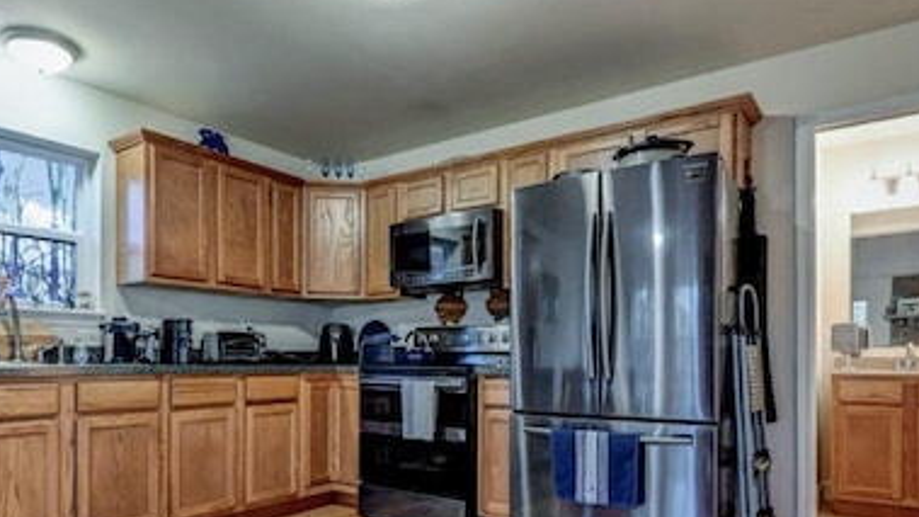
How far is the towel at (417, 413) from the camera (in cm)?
378.1
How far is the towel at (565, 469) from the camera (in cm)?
300.2
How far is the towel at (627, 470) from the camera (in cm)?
283.8
